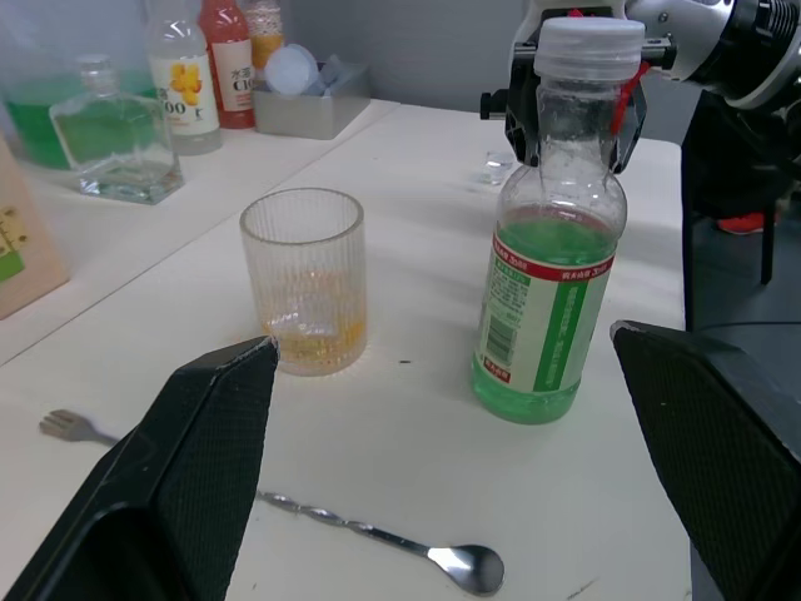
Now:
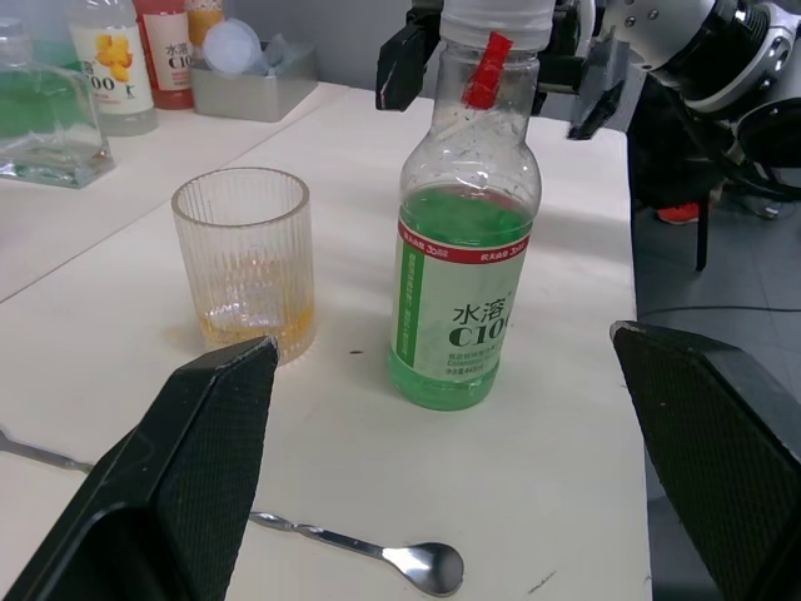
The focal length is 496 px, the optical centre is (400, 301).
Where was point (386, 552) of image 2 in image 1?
[430, 552]
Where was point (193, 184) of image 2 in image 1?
[258, 204]
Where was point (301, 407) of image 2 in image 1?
[352, 412]
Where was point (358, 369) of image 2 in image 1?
[407, 378]
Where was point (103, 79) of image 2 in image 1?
[175, 104]
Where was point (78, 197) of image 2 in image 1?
[152, 212]
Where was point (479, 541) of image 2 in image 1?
[520, 546]
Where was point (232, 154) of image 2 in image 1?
[290, 171]
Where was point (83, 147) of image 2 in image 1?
[157, 166]
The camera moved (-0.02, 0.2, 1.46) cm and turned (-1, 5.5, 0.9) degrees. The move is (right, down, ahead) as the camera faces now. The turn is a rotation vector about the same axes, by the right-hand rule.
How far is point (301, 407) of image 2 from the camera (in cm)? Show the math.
Same point in image 1: (352, 412)
Lens distortion: small
Without the rotation = (352, 412) rotated by (1, -5.5, -0.9) degrees = (305, 406)
Shift in x = 305 − 301 = 4 px, too small to triangulate
Depth by eye ≈ 26.1 cm
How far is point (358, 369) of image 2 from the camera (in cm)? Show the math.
Same point in image 1: (407, 378)
Lens distortion: small
Without the rotation = (407, 378) rotated by (1, -5.5, -0.9) degrees = (360, 370)
Shift in x = 360 − 358 = 2 px, too small to triangulate
Depth by eye ≈ 28.6 cm
